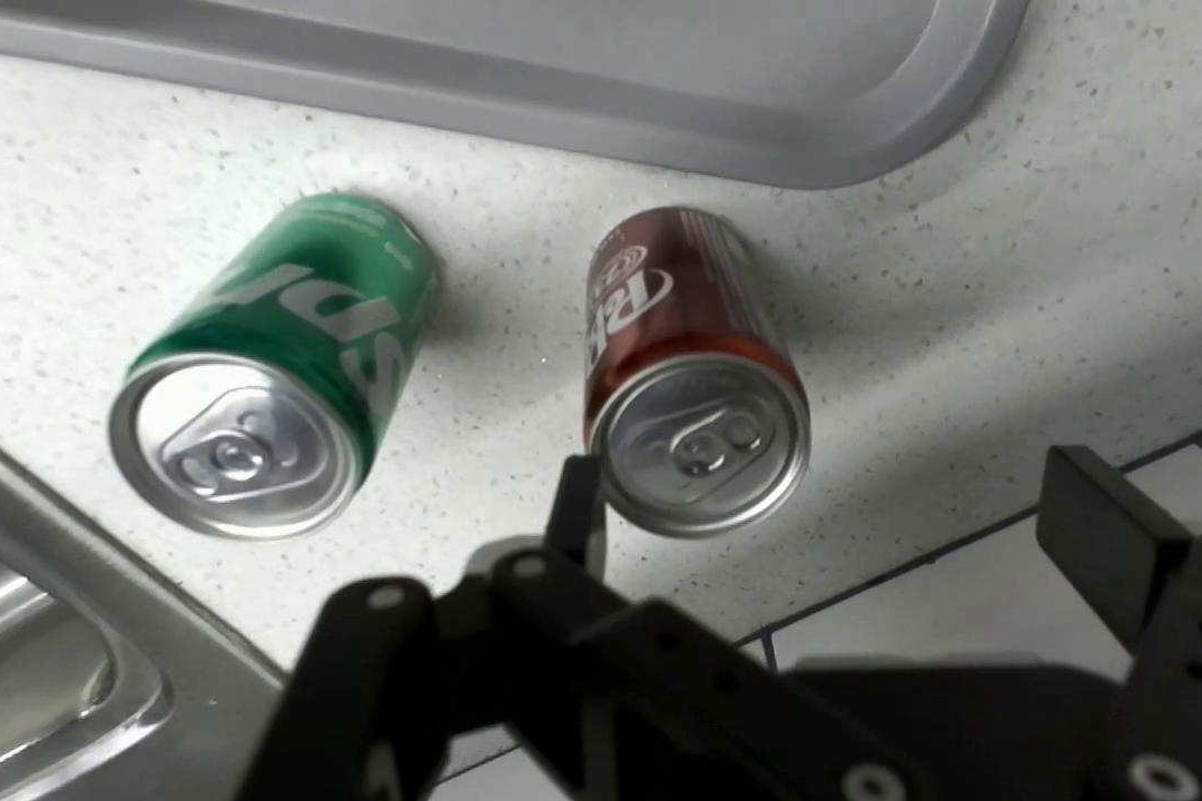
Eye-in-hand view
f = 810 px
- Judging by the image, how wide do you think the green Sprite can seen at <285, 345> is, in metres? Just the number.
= 0.057
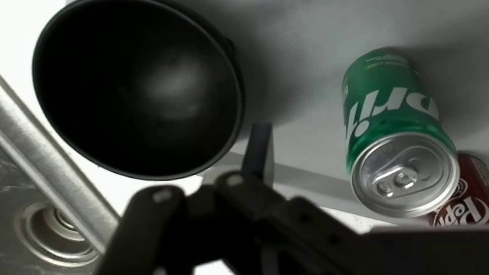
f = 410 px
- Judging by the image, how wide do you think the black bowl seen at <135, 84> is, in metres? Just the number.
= 0.121
